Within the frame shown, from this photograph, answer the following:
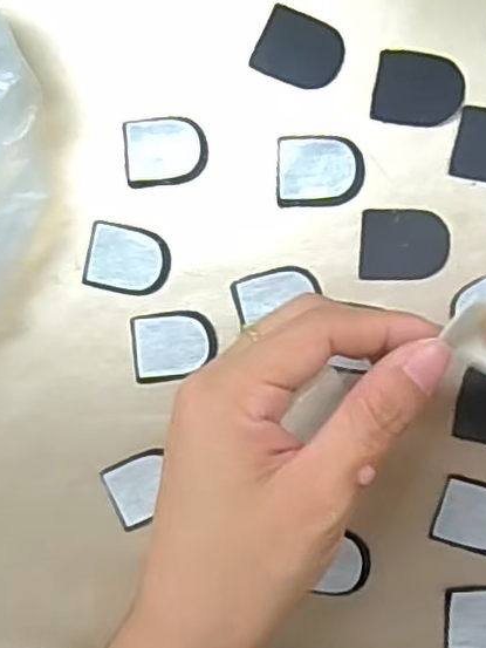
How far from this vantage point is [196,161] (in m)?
0.296

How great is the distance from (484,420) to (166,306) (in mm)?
133

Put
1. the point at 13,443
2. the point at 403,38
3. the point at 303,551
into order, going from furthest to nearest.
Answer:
1. the point at 13,443
2. the point at 403,38
3. the point at 303,551

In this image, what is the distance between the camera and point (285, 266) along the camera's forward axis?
294mm

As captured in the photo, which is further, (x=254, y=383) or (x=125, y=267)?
(x=125, y=267)

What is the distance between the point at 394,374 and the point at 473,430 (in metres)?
0.093

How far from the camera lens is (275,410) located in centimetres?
20.9

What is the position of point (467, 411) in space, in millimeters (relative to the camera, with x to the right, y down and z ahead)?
(88, 34, 284)

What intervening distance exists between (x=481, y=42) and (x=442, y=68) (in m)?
0.018

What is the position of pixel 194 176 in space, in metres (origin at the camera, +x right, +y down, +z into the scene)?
(-0.019, -0.060, 0.297)

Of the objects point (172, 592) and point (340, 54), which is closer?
point (172, 592)

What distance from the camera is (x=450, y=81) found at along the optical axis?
11.04 inches

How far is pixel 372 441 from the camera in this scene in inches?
8.05

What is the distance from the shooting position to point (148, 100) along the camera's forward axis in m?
0.296

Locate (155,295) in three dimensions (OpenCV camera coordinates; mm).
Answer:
(-36, -12, 300)

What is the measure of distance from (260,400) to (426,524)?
119 millimetres

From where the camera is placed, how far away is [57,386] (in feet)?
1.012

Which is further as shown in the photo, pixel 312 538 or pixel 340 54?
pixel 340 54

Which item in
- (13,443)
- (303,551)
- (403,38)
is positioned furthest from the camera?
(13,443)

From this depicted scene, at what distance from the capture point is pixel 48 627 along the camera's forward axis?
310mm

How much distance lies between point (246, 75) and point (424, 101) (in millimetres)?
71

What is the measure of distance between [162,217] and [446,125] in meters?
0.118

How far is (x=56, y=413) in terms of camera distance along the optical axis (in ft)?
1.013
